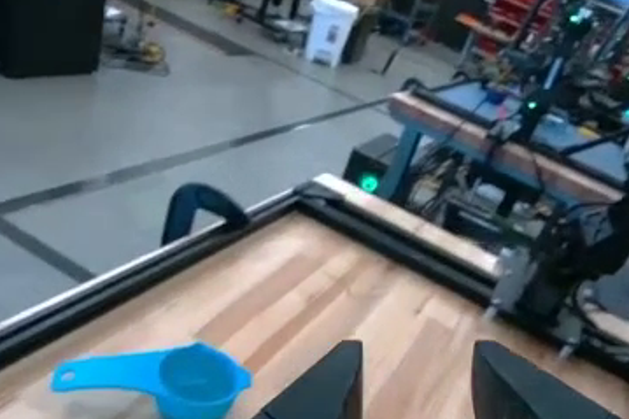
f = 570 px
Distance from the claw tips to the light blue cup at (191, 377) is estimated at 38.2 cm.
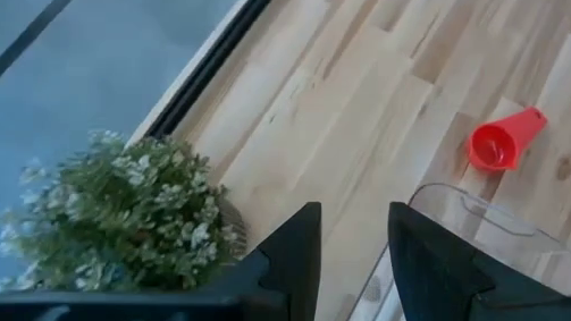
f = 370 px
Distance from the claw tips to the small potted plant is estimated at 20.6 cm.
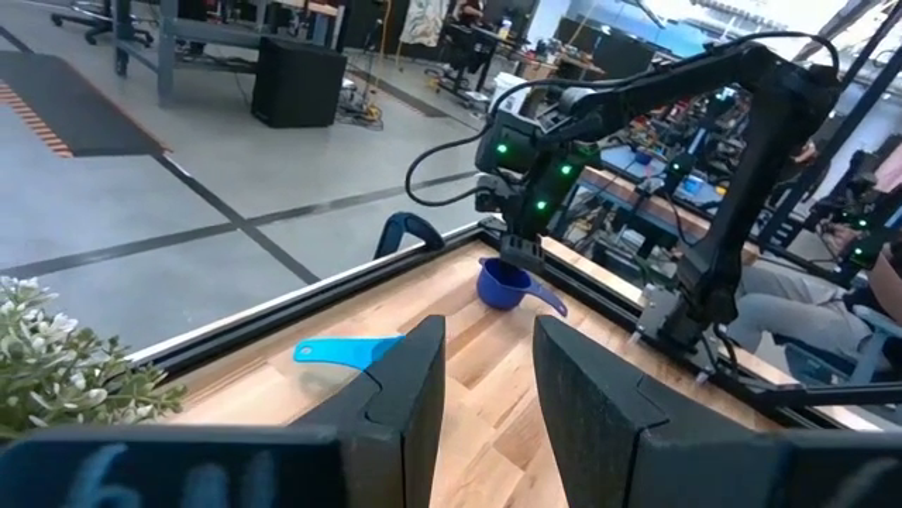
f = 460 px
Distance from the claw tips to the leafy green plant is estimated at 13.9 cm.
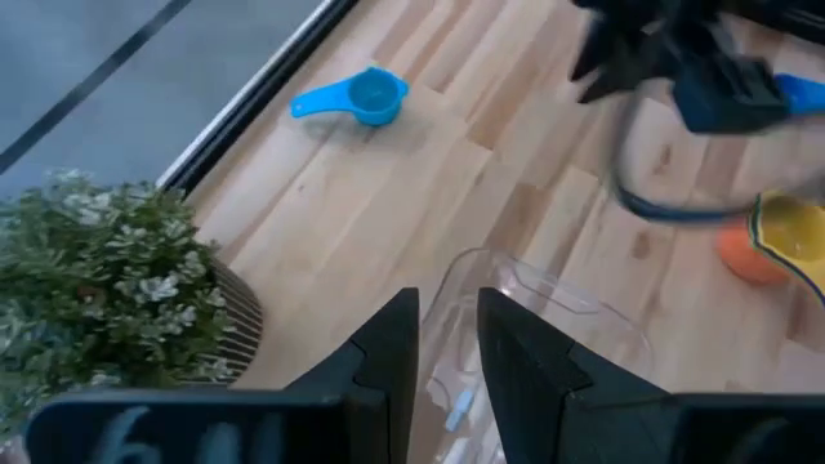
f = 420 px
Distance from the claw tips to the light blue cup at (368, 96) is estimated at 44.9 cm.
